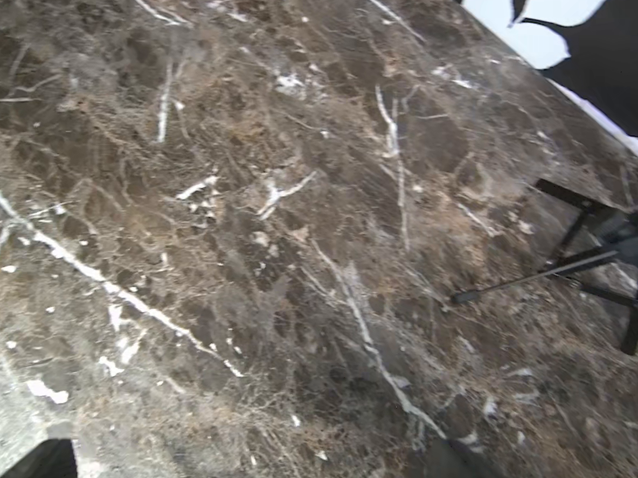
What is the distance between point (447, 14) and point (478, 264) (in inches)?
11.21

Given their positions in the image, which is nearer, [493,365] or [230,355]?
[230,355]

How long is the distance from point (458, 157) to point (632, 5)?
0.218m

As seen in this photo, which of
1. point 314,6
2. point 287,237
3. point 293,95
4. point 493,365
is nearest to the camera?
point 287,237

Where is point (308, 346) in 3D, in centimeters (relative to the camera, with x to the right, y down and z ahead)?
(-1.1, 8.1, 29.3)

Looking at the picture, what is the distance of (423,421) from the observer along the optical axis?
0.995 feet

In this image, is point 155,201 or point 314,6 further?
point 314,6

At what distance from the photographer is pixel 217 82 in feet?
1.138

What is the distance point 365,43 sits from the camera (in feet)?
1.371

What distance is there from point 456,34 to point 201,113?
1.027 feet

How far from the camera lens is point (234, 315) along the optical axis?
281 millimetres

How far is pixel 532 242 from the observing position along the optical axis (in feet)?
1.288

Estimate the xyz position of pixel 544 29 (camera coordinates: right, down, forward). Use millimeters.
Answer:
(250, -225, 485)

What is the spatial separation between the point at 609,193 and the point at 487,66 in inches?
6.88

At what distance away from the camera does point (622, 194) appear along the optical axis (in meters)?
0.447

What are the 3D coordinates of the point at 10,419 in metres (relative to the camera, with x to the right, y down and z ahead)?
(-0.212, 0.117, 0.209)

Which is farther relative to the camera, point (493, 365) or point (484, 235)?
point (484, 235)

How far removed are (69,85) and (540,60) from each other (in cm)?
53.4

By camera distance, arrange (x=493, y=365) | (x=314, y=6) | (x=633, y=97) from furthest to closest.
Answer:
(x=633, y=97)
(x=314, y=6)
(x=493, y=365)

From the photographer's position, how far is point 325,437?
0.275 metres

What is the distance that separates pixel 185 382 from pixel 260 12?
1.179 feet

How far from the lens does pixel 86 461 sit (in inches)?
8.57

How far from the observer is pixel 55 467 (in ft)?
0.239
